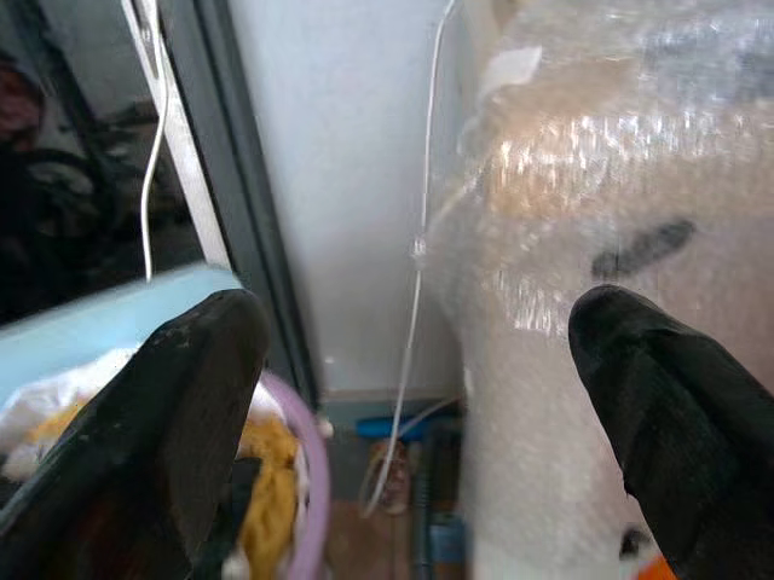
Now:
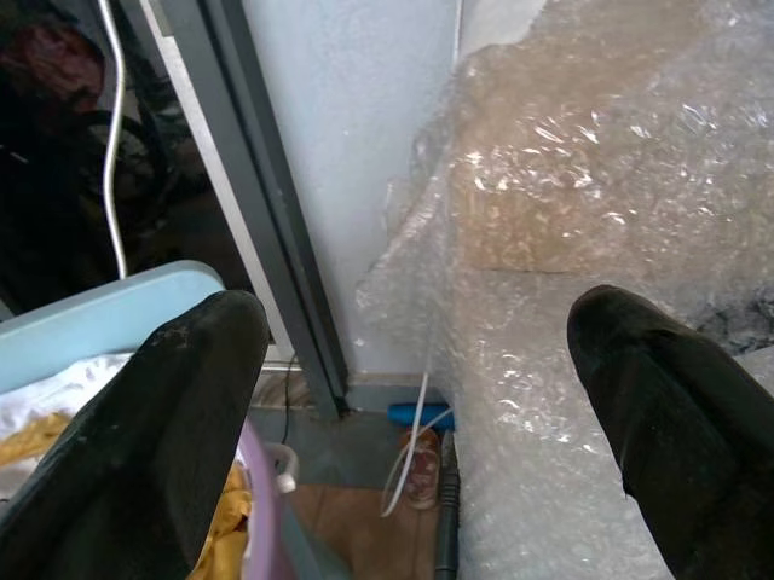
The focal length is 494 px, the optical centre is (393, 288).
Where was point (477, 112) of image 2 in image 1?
[506, 123]
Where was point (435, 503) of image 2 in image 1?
[408, 507]
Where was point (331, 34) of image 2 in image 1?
[318, 82]
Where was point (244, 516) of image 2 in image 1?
[291, 457]
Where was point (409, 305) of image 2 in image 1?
[452, 253]
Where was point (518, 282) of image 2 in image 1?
[531, 226]
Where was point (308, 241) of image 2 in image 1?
[287, 264]
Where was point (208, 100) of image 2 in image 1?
[205, 134]
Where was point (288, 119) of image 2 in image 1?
[274, 153]
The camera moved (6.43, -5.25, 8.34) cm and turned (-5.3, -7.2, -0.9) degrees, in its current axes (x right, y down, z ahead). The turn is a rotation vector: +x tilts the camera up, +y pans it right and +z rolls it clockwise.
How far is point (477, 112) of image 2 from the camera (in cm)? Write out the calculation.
Match in image 1: (506, 123)
Lens distortion: small
Corrected for the turn = (506, 123) rotated by (5.3, 7.2, 0.9) degrees = (582, 65)
Shift in x = 582 - 477 = 105 px
Pixels from centre = 582 - 393 = 189 px
Depth = (focal length * move right - pixels from centre * move ahead) / shift = (494 * 6.43 - 189 * 8.34) / 105 = (3176.42 - 1576.26) / 105 = 1600.16 / 105 = 15.2 cm
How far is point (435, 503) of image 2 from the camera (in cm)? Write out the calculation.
Match in image 1: (408, 507)
Lens distortion: small
Corrected for the turn = (408, 507) rotated by (5.3, 7.2, 0.9) degrees = (466, 457)
Shift in y = 457 - 503 = -46 px
Pixels from centre = 457 - 288 = 169 px
Depth = (focal length * move down - pixels from centre * move ahead) / shift = (494 * (-5.25) - 169 * 8.34) / (-46) = (-2593.5 - 1409.46) / (-46) = -4002.96 / (-46) = 87.0 cm
